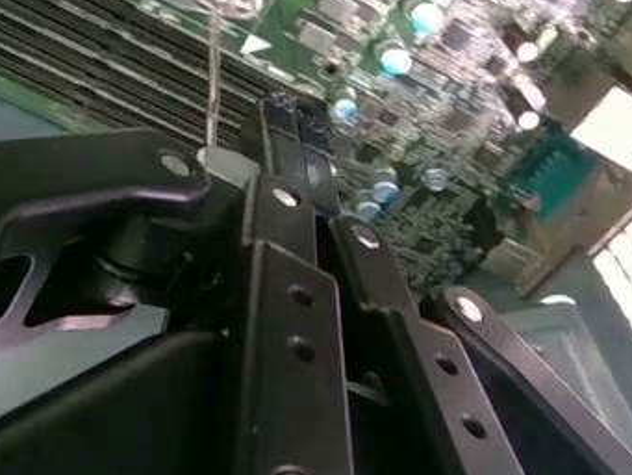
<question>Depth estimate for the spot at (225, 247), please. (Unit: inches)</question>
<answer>4.3 in</answer>
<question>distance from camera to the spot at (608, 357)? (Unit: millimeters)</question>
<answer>199 mm</answer>
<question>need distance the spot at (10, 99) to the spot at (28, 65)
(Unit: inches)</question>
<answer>0.5 in</answer>
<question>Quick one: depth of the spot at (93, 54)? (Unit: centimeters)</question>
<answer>20.7 cm</answer>
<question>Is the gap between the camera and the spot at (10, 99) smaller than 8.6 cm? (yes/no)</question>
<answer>no</answer>
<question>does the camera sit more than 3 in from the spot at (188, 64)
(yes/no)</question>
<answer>yes</answer>
